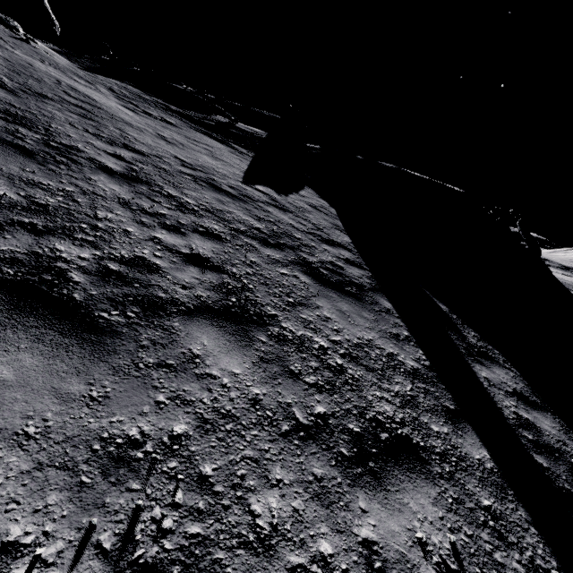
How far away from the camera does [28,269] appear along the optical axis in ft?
8.86

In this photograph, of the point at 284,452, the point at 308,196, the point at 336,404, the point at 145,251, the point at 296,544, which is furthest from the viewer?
the point at 308,196

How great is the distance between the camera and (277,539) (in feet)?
5.85

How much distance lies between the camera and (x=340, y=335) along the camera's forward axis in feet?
13.4

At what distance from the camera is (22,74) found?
8.64 meters

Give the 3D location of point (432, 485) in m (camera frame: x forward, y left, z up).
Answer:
(2.62, -1.34, -1.82)

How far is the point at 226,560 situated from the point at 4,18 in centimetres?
2230

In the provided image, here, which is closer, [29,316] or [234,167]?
[29,316]

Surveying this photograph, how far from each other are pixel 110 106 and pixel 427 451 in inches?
539

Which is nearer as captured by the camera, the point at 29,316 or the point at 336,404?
the point at 29,316

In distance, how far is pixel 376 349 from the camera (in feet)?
13.7

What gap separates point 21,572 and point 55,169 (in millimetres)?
5277

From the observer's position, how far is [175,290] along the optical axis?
3.37m

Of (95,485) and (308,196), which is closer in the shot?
(95,485)

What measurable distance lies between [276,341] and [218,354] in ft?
2.50

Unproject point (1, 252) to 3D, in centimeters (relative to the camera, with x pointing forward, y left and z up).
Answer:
(274, 273, 33)

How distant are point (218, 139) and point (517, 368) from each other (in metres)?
16.2

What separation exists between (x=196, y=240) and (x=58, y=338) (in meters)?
2.67

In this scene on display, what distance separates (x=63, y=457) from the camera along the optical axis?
167 cm

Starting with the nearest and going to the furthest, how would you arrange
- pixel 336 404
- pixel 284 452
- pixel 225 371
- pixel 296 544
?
1. pixel 296 544
2. pixel 284 452
3. pixel 225 371
4. pixel 336 404

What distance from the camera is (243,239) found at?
5469mm

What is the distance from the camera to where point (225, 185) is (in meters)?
8.08

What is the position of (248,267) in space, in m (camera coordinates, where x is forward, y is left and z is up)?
(4.62, 0.61, 0.31)
